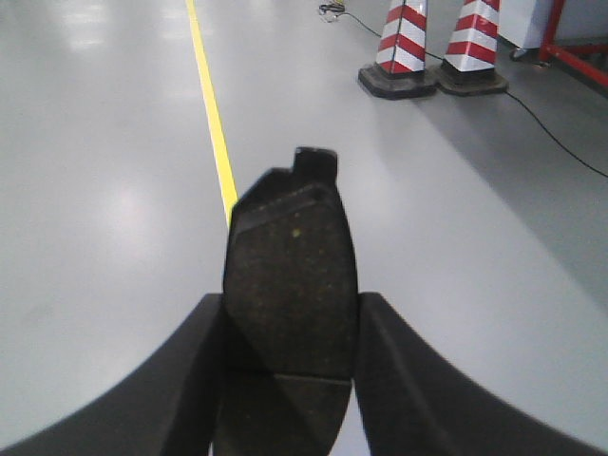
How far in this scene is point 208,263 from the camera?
150.7cm

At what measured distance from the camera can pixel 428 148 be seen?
2085 mm

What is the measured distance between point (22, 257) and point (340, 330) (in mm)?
1669

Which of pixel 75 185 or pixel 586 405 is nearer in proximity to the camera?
pixel 586 405

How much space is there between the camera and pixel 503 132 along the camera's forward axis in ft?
7.22

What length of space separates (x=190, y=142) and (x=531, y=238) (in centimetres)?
141.8

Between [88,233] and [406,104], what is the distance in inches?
64.16

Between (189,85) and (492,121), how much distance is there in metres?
1.58

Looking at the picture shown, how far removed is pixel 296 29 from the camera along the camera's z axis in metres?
3.26

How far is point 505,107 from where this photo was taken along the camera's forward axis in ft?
7.84

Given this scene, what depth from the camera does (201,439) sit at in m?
0.10

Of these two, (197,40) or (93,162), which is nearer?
(93,162)

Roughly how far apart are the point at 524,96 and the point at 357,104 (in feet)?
2.96

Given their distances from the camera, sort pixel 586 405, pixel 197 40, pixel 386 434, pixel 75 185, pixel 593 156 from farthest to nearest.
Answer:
pixel 197 40 > pixel 593 156 > pixel 75 185 > pixel 586 405 > pixel 386 434

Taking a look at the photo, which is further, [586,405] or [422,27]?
[422,27]

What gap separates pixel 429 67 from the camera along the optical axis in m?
2.68

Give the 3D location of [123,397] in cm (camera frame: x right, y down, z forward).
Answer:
(-3.0, 3.4, 8.3)

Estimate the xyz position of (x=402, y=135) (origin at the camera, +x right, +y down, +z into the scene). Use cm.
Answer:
(51.5, -33.7, 217.2)

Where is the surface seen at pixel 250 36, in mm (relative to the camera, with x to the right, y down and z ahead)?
(-275, -1149, 3145)

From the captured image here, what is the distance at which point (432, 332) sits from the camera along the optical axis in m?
1.32

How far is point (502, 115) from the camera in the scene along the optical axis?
2.33 meters

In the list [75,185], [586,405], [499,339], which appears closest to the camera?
[586,405]

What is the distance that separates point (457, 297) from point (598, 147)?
4.016 feet
